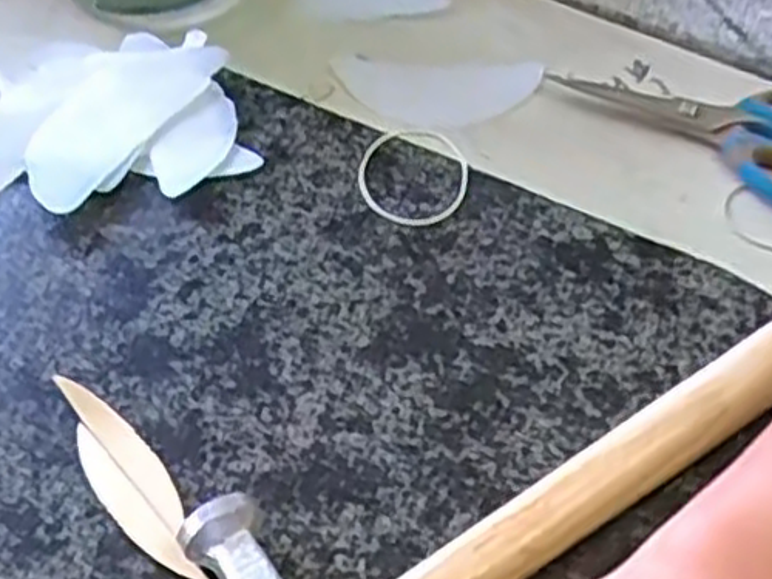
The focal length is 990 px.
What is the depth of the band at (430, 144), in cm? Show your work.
Opposite edges: (356, 181), (469, 181)
Physical size ≈ 5.3 cm
Apparent size = 469 - 356 = 113 px
Distance from the camera = focal length × physical size / apparent size = 990 × 5.3 / 113 = 46.4 cm
